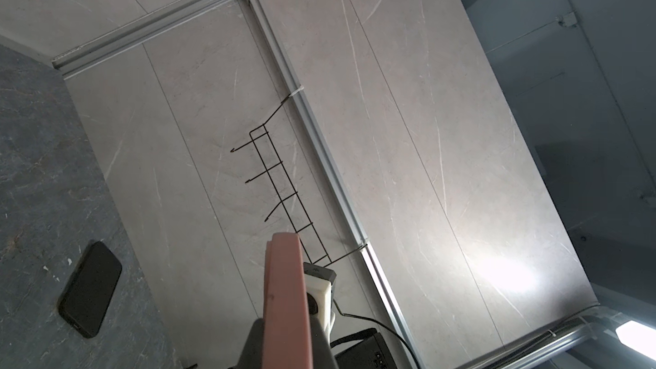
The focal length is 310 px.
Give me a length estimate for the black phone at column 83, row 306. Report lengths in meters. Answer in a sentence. Measured along its longest side, the black phone at column 83, row 306 is about 0.144 meters.
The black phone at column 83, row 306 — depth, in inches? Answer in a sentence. From the viewpoint of this photo, the black phone at column 83, row 306 is 18.4 inches away.
